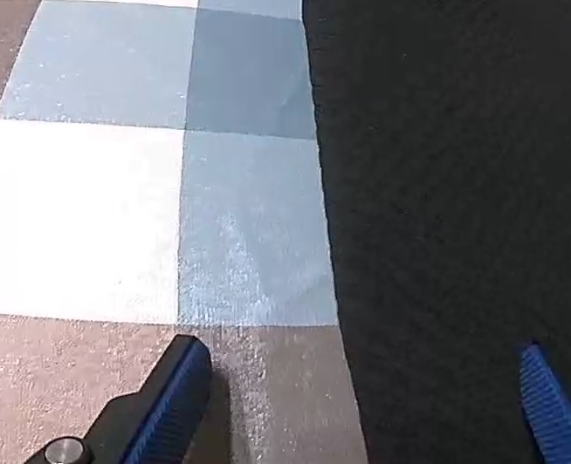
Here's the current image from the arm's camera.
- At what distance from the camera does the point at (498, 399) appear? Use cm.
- Depth: 12.0cm.
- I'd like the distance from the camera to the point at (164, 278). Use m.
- It's about 0.145m away.
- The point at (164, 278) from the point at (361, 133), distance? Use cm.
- Approximately 7.1cm.
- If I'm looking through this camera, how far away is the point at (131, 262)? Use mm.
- Approximately 145mm.
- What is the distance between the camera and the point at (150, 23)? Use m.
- Looks like 0.194m.
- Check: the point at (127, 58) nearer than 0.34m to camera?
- Yes.
